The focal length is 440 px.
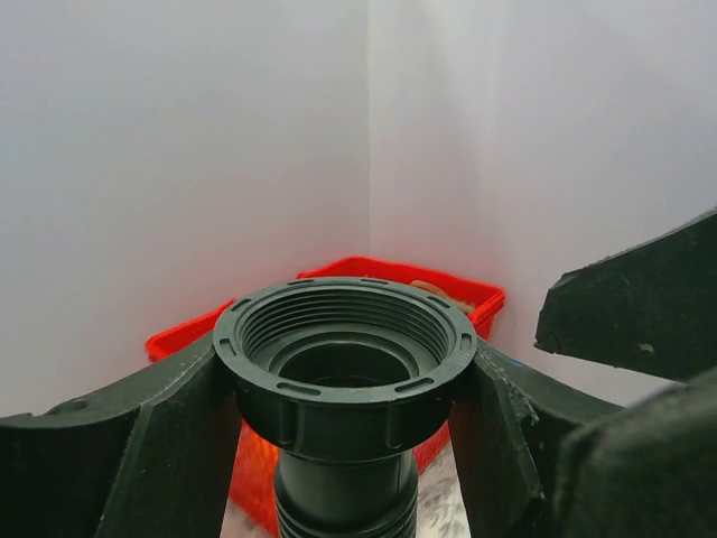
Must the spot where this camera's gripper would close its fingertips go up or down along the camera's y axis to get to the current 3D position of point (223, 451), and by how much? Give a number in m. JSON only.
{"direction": "down", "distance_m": 0.029}

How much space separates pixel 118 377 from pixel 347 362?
22.13 inches

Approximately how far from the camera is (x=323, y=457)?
0.319 feet

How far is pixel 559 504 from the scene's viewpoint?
6.4 centimetres

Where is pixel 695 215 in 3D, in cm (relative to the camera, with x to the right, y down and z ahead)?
(41.8, -6.9, 52.5)

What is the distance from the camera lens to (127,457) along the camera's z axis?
0.214 ft

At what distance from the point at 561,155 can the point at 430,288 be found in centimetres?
28.9

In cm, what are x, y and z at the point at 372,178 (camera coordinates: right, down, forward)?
(4.4, -18.2, 85.3)

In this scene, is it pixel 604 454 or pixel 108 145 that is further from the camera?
pixel 108 145

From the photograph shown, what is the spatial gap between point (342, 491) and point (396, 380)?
0.037 m

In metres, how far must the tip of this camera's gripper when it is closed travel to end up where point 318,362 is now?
0.016

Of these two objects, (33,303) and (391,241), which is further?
(391,241)

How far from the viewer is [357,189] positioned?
2.765 feet

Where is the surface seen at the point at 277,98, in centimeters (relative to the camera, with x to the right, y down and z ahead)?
(-11.0, -26.5, 66.5)

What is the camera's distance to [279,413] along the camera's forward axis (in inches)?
3.72

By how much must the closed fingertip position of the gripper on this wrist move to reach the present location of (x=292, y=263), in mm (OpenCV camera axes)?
(-98, -34, 628)

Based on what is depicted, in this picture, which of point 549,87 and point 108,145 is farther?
point 549,87

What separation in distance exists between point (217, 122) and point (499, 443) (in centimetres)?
61.4

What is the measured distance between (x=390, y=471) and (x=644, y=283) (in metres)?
0.076

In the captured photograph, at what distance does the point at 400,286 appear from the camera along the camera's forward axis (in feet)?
0.475

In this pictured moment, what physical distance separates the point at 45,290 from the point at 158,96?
271 mm

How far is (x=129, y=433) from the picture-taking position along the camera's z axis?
0.066m

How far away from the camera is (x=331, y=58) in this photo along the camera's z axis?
2.340ft

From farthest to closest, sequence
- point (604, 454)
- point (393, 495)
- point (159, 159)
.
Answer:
point (159, 159), point (393, 495), point (604, 454)

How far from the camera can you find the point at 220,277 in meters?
0.678

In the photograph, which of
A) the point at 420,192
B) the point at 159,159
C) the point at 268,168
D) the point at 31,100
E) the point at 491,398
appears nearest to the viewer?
the point at 491,398

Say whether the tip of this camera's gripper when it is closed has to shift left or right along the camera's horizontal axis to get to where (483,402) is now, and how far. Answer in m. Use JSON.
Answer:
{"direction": "right", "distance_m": 0.031}
